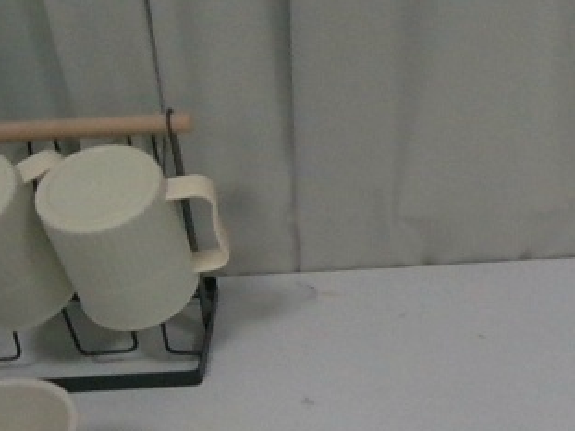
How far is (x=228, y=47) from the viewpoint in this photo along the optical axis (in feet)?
1.759

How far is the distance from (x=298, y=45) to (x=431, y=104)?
110mm

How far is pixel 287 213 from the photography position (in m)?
0.616

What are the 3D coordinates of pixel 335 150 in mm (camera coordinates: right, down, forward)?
(38, -50, 578)

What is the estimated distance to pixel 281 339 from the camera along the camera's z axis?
0.568 metres

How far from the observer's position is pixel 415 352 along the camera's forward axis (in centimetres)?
53.9

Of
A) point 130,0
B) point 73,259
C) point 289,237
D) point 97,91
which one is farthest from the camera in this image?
point 289,237

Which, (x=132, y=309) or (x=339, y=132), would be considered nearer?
(x=132, y=309)

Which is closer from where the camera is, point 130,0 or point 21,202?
point 21,202

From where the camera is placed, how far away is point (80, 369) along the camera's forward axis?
1.781 feet

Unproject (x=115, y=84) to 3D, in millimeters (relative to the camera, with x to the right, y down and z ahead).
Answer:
(-121, -93, 549)

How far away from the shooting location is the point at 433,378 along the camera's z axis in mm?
509

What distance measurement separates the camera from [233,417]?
1.605 ft

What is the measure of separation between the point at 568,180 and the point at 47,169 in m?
0.398

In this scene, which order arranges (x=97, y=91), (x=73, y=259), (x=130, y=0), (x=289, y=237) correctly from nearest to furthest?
1. (x=73, y=259)
2. (x=130, y=0)
3. (x=97, y=91)
4. (x=289, y=237)

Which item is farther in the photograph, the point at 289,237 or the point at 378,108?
the point at 289,237

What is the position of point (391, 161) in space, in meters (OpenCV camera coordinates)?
(0.083, -0.042, 0.584)

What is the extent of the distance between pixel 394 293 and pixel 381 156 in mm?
118

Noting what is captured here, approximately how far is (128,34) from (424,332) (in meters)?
0.304

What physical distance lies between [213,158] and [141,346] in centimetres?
15.4

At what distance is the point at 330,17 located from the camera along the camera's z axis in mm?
519

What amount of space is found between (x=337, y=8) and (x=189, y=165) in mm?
168

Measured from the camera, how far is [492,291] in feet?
1.988
